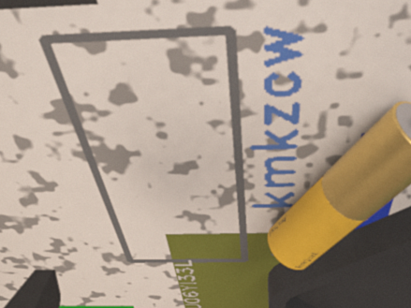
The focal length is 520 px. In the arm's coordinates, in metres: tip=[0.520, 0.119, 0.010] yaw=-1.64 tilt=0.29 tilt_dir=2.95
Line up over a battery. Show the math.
Battery: at (360, 183)
Going straight down, the gripper lands at: (263, 150)
Error right in the picture ≈ 0.025 m
Error up in the picture ≈ 0.006 m (measured in the arm's xy plane; from this camera angle, the point appears below the landing spot)
Picture right, in the arm's axes = (cos(yaw), sin(yaw)) = (cos(-1.64), sin(-1.64)) = (-0.069, -0.998)
Picture up, in the arm's axes = (-sin(yaw), cos(yaw)) = (0.998, -0.069)
Move = error right × picture right + error up × picture up = 0.025 × (-0.069, -0.998) + 0.006 × (0.998, -0.069) = (0.004, -0.025) m
New position = tip + move = (0.520, 0.119) + (0.004, -0.025) = (0.524, 0.094) m
Distance to move = √(0.004² + (-0.025)²) = 0.025 m
Lined up before the move (within 0.02 m)? 0.025 ≥ 0.02, so no
